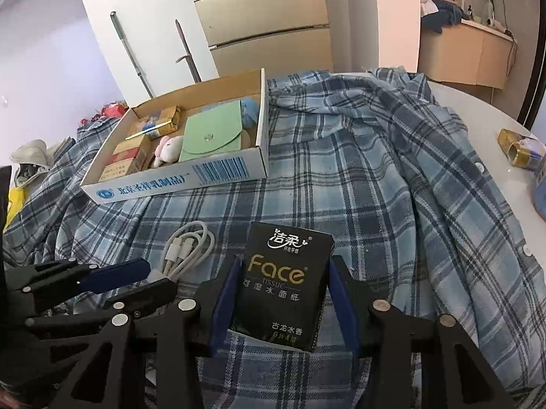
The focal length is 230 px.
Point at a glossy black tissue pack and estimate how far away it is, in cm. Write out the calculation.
Position in the image: (282, 285)
Endpoints: (241, 276), (325, 294)
Size in pixels = sqrt((325 - 241)^2 + (294 - 276)^2) = 86 px
Physical size ≈ 4.2 cm
Depth = focal length * physical size / size in pixels = 230 * 4.2 / 86 = 11.2 cm
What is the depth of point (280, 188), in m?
0.206
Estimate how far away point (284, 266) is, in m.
0.113
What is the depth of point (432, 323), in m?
0.065
